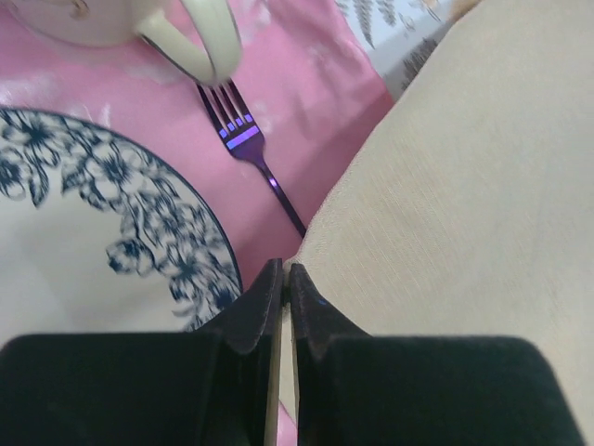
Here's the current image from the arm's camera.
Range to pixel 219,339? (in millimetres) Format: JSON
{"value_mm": 34}
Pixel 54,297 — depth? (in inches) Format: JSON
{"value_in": 7.6}
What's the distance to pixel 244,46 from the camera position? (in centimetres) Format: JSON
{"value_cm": 21.2}
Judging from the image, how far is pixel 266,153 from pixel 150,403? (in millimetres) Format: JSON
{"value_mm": 205}
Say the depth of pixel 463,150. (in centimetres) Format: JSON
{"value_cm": 25.8}
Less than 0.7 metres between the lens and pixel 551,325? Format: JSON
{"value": true}
